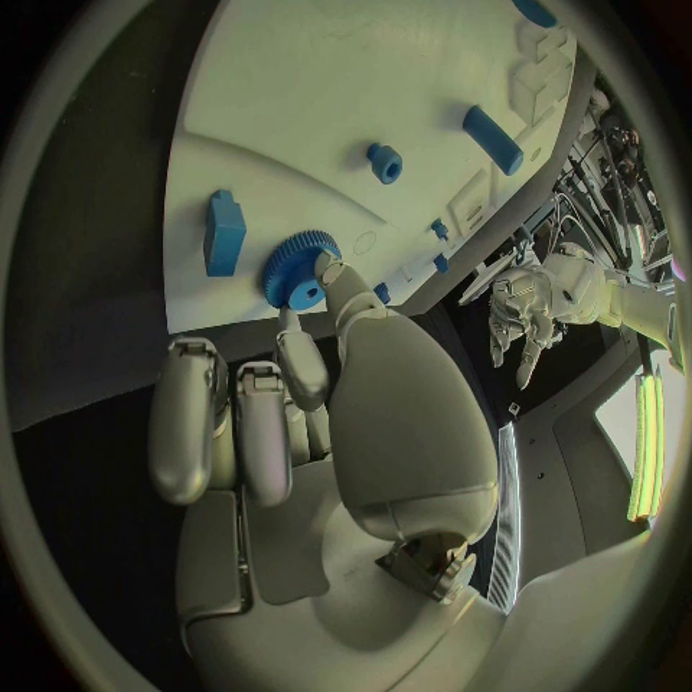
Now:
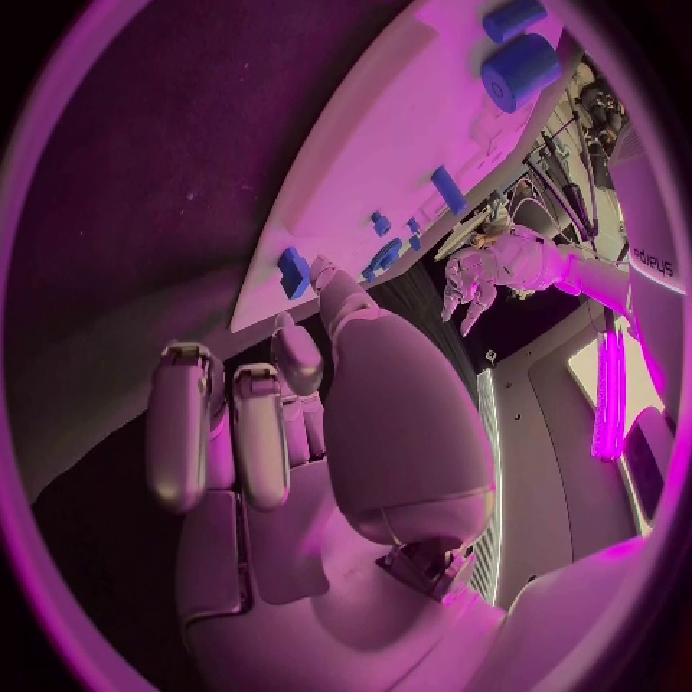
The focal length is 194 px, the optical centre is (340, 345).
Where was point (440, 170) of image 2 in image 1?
[476, 111]
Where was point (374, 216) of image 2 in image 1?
[371, 150]
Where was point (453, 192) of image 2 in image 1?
[498, 135]
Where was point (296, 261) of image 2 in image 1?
[219, 205]
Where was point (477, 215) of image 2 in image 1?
[503, 257]
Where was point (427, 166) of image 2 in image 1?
[455, 87]
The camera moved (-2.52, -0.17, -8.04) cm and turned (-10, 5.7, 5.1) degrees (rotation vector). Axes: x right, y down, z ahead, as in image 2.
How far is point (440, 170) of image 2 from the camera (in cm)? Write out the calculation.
Match in image 1: (476, 111)
Lens distortion: too large to triangulate
Depth: about 12.9 cm
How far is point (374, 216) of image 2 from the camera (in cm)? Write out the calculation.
Match in image 1: (371, 150)
Lens distortion: too large to triangulate
Depth: about 13.8 cm
